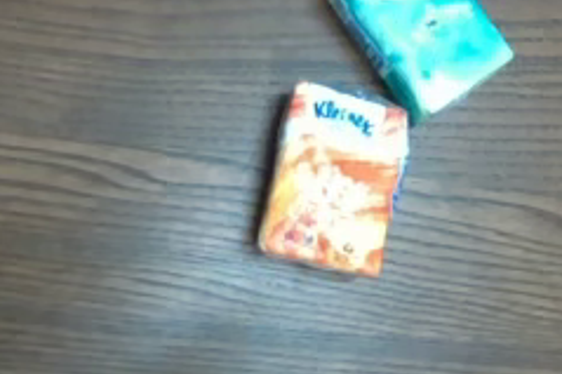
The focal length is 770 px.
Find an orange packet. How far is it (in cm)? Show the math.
Location: (342, 158)
Endpoints: (317, 264), (355, 96)
Apparent size = sqrt((355 - 317)**2 + (264 - 96)**2) = 172 px
Real size ~ 7.2 cm
Distance = focal length * real size / apparent size = 770 * 7.2 / 172 = 32.2 cm
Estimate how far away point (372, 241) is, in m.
0.32
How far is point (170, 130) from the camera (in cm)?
33.5
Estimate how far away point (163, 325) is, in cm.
32.5
